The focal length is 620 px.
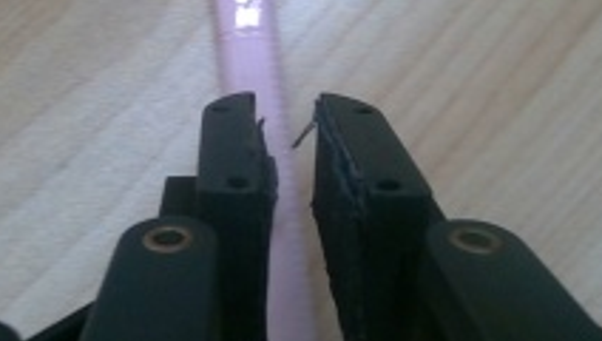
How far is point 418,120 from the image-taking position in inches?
5.41

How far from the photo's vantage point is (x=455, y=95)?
13.9cm

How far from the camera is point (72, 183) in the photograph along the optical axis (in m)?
0.126

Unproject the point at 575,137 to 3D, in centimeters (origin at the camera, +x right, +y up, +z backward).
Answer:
(6.0, 0.7, -14.1)

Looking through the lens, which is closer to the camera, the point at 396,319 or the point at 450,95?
the point at 396,319

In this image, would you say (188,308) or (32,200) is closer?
(188,308)

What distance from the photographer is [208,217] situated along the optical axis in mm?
81

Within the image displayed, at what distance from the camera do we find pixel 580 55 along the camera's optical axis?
0.474 feet

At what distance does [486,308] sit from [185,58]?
8.9 cm

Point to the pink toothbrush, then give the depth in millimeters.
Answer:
(254, 29), 135 millimeters

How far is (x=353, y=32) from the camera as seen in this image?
13.9 cm

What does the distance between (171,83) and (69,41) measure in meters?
0.024

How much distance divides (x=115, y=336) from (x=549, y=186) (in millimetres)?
108

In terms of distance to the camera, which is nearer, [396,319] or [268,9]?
[396,319]

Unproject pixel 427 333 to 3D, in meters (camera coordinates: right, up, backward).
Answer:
(0.015, -0.020, -0.079)

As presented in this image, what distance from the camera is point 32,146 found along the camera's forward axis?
0.126 meters

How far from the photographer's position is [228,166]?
0.086 meters

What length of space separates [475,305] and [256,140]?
0.041 metres
